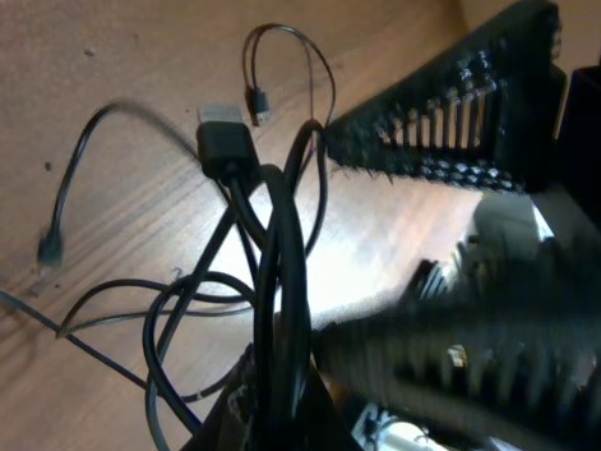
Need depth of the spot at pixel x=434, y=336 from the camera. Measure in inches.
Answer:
3.0 inches.
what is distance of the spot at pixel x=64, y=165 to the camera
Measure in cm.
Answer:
26.2 centimeters.
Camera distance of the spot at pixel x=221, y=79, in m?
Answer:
0.351 meters.
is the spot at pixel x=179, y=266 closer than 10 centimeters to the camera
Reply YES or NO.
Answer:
NO.
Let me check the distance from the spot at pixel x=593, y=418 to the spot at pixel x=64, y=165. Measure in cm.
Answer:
28.8 centimeters.
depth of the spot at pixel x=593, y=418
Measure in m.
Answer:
0.079 meters.
